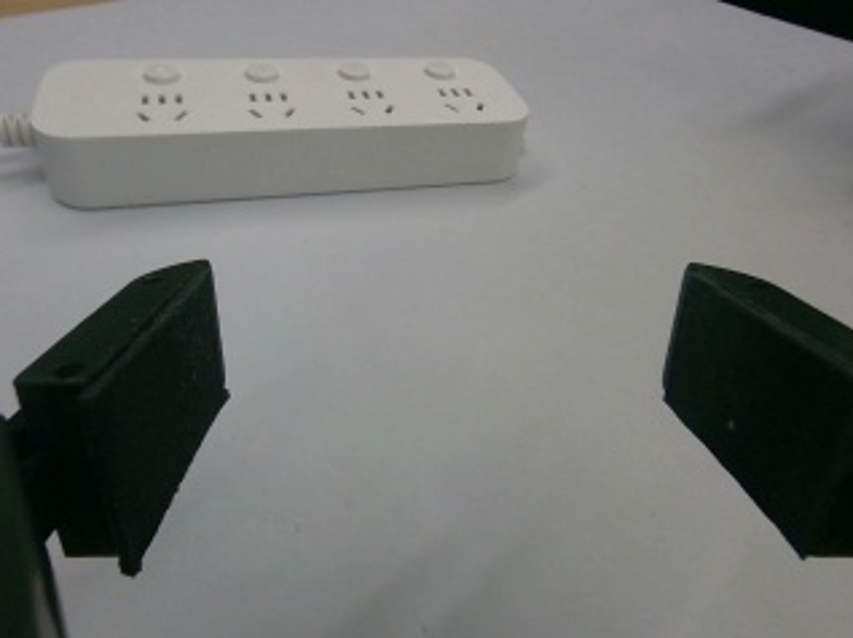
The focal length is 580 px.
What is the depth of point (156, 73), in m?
0.25
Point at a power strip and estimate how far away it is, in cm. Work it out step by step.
Pixel: (156, 130)
Opposite edges: (37, 137), (527, 115)
Size in the image = sqrt((527 - 37)**2 + (137 - 115)**2) = 490 px
True size ~ 19.7 cm
Depth = focal length * true size / size in the image = 580 * 19.7 / 490 = 23.3 cm
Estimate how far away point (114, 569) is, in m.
0.14
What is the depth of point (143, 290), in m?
0.09
